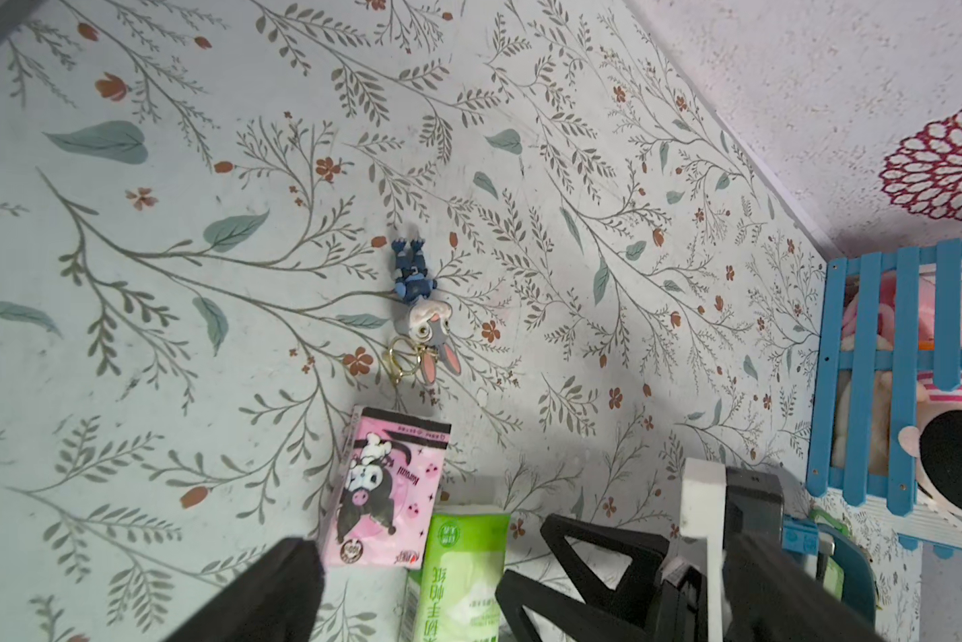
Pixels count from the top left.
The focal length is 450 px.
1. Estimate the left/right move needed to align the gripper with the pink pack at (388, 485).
Left 7.7 centimetres.
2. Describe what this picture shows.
A rabbit keychain, a pink cartoon-printed pack and a green pack lie on a white surface with a leafy floral pattern, near a black and white gripper-like device and a blue slatted crate of soft-looking items.
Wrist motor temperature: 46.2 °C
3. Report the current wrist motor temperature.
46.2 °C
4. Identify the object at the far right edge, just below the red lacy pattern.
It is a blue slatted crate with plush-looking items inside.
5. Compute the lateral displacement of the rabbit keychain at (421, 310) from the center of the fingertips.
Left 6.6 centimetres.
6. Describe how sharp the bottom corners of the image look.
Blurry and out of focus
